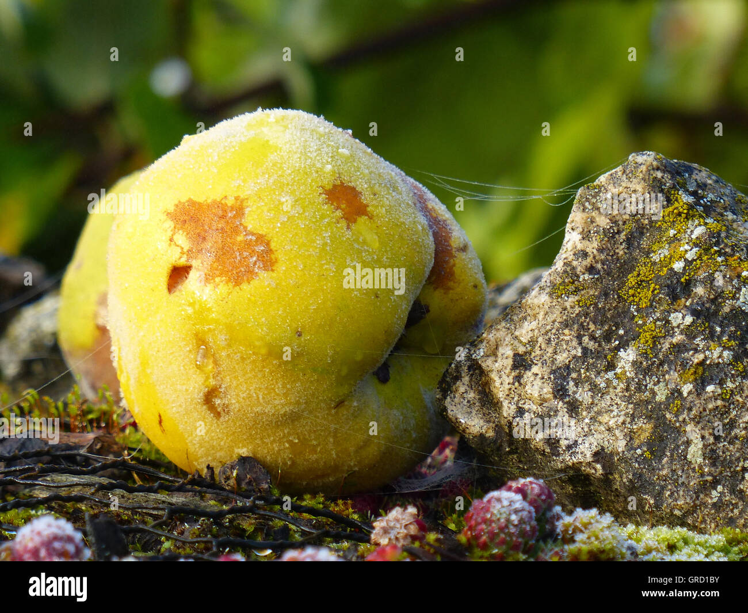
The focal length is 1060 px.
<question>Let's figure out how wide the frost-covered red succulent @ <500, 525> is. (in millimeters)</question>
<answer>14 millimeters</answer>
